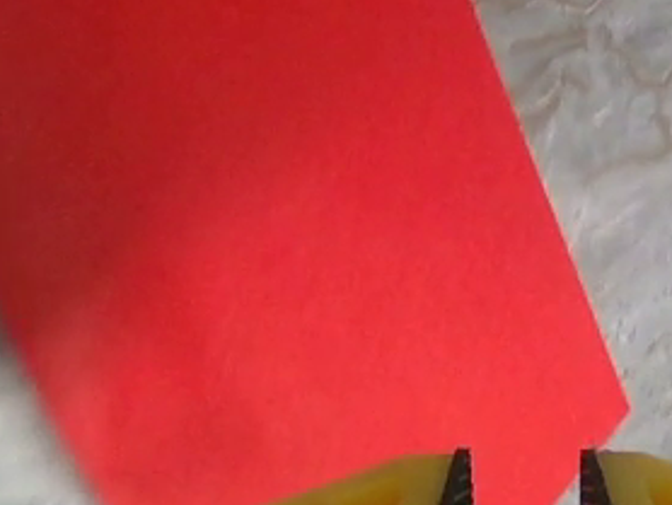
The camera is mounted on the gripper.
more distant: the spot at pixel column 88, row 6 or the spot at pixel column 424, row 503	spot at pixel column 88, row 6
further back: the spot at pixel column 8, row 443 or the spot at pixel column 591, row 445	spot at pixel column 591, row 445
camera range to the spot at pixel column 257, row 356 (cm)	15.0
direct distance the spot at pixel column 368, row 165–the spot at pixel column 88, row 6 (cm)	5.0
